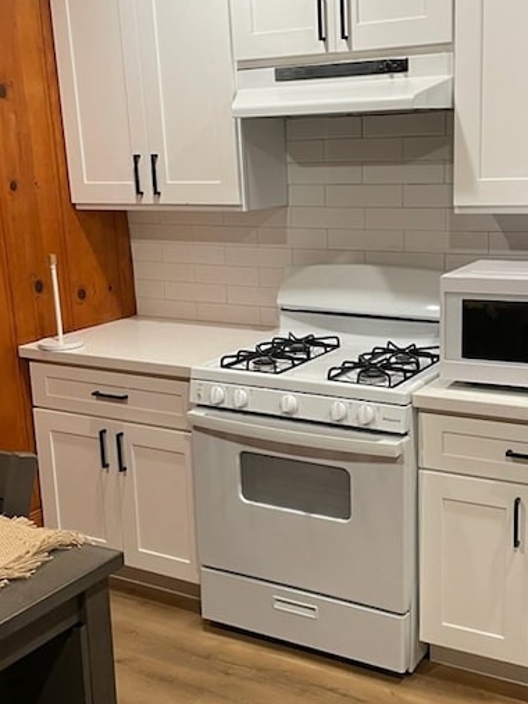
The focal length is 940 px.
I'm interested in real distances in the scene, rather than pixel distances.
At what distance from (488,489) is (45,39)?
7.65ft

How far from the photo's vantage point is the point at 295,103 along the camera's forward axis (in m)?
2.99

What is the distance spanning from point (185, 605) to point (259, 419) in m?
0.92

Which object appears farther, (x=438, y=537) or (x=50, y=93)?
(x=50, y=93)

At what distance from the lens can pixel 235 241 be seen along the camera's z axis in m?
3.73

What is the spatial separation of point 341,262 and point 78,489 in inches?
51.0

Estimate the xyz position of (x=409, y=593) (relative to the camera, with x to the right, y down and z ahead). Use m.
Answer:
(0.44, 0.73, 2.82)

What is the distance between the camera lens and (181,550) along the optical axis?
333cm

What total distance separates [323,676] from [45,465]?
139 cm

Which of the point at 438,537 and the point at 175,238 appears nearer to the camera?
the point at 438,537

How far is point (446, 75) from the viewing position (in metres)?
2.80

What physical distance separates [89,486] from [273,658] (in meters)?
0.97

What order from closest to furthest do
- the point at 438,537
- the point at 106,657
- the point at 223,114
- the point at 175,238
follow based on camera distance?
the point at 106,657
the point at 438,537
the point at 223,114
the point at 175,238

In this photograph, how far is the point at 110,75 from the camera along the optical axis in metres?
3.49

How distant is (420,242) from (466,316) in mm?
698

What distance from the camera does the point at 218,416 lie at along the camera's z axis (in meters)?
3.03

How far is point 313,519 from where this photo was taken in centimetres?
291

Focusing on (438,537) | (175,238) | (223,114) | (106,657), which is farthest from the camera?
(175,238)

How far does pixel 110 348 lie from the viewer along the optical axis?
3.48 metres

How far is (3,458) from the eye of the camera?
1.93 metres

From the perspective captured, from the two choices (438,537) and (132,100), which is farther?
(132,100)

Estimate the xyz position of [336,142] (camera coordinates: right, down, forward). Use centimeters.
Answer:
(26, -75, 340)

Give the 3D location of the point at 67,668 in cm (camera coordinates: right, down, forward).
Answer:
(-34, 55, 165)
